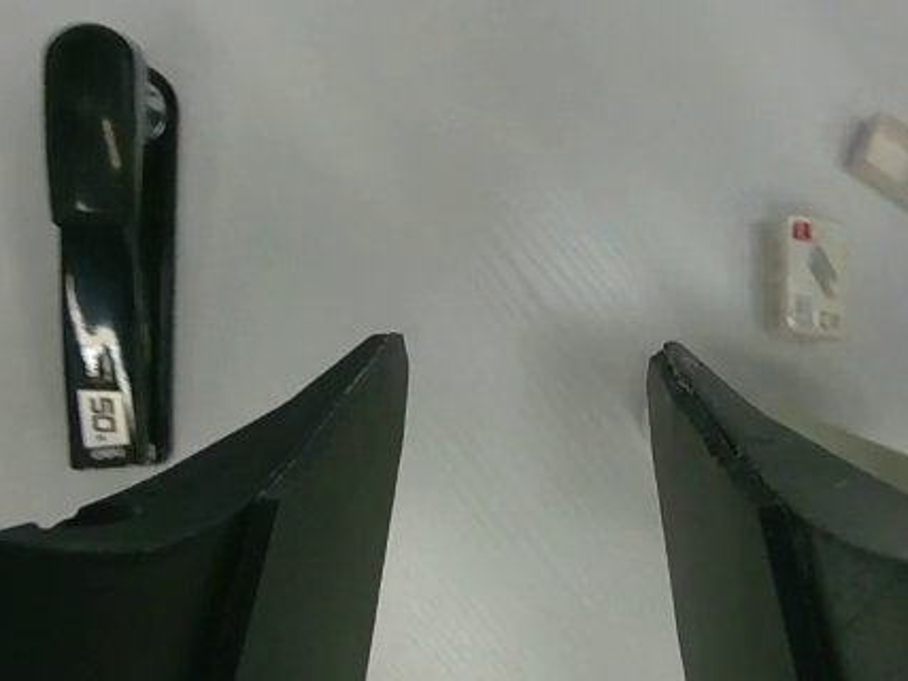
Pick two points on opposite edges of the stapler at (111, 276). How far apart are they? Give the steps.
Real span ≈ 14.2 cm
Opposite edges: (111, 30), (111, 467)
Span in pixels = 467 − 30 = 437 px
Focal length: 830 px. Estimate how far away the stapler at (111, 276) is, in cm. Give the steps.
Depth = focal length × real span ÷ span in pixels = 830 × 14.2 ÷ 437 = 27.0 cm
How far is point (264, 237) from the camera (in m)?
0.328
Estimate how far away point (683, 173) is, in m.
0.377
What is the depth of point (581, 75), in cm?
37.3
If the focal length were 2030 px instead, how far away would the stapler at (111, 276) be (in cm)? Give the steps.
Depth = focal length × real span ÷ span in pixels = 2030 × 14.2 ÷ 437 = 66.0 cm
